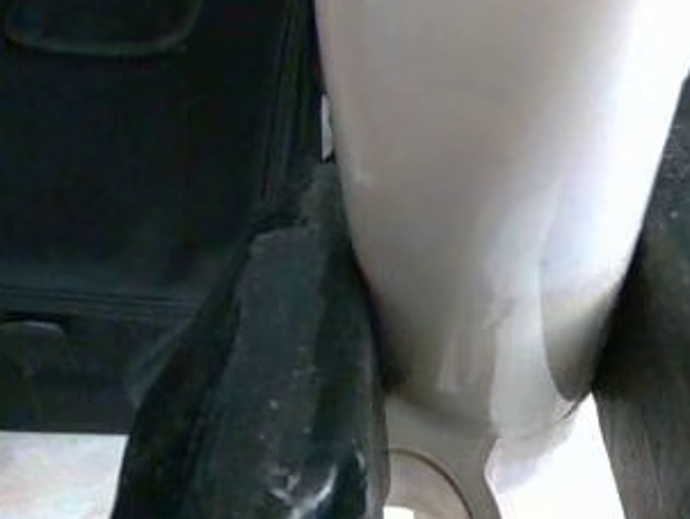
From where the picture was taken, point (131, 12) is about 31.7 inches away.
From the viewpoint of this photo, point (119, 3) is 31.9 inches away.
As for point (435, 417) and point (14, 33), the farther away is point (14, 33).
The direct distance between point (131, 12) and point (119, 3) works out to 0.6 inches.
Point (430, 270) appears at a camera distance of 2.6 inches.
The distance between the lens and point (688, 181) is 2.8 inches.
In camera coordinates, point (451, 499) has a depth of 3.2 inches.
